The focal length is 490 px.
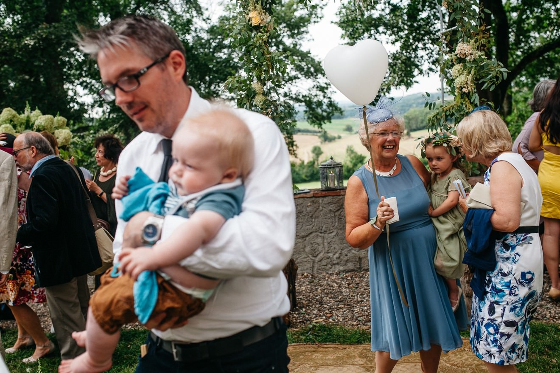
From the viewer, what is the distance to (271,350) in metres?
1.52

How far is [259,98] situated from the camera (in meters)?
4.20

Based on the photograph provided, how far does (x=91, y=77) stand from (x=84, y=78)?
0.23 metres

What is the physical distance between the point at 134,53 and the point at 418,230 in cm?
208

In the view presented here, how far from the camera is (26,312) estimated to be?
442 cm

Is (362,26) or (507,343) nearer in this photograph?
(507,343)

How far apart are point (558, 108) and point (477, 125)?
1.31 metres

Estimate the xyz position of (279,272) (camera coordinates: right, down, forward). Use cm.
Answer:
(0, 25, 143)

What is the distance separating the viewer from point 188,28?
10812mm

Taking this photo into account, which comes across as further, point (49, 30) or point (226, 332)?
point (49, 30)

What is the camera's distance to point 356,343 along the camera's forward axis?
4184 millimetres

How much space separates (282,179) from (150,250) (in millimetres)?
399

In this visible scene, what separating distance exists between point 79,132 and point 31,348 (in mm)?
7240

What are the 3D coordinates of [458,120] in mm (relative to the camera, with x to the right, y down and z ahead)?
(1438, -530, 3918)

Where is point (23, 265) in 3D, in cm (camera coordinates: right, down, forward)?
(-232, 71, 440)

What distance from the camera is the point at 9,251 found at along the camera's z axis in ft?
11.2

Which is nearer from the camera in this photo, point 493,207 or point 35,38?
point 493,207

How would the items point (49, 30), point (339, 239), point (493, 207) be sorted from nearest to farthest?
point (493, 207) → point (339, 239) → point (49, 30)

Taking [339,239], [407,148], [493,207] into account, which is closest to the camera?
[493,207]

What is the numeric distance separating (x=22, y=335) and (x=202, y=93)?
7.05 meters

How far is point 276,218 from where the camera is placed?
1284 mm

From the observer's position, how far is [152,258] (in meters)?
1.24

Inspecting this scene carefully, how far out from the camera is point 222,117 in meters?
1.35
